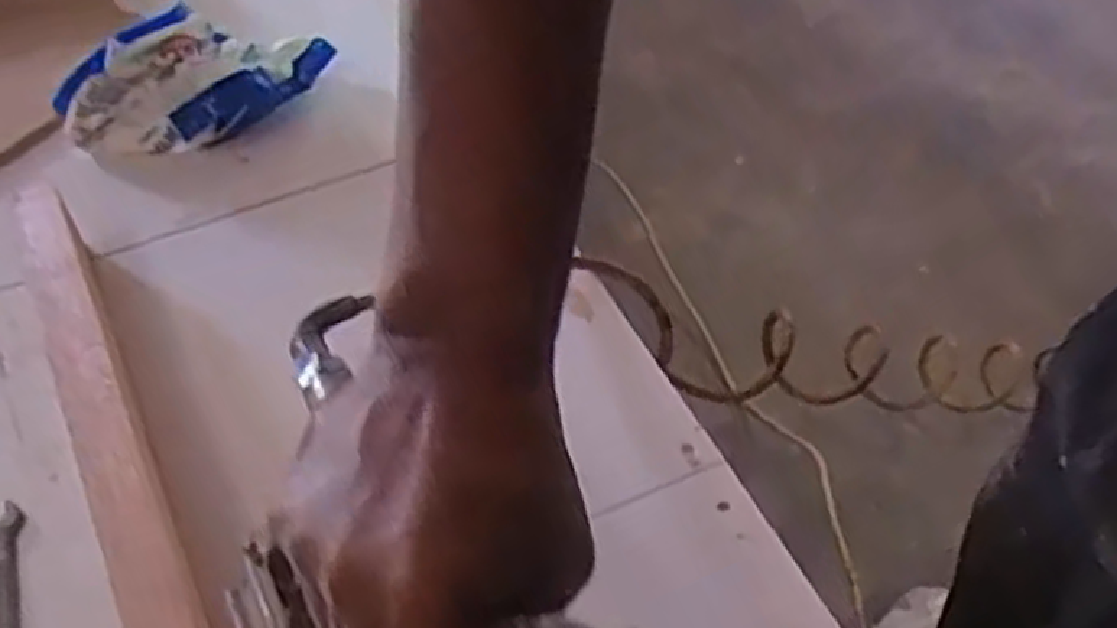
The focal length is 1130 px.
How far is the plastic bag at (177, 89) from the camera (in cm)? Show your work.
Edge pixels: (105, 158), (306, 38)
Real span ≈ 15.0 cm
Span in pixels = √((306 − 105)² + (158 − 38)²) = 234 px
Depth = focal length × real span / span in pixels = 1130 × 15.0 / 234 = 72.4 cm
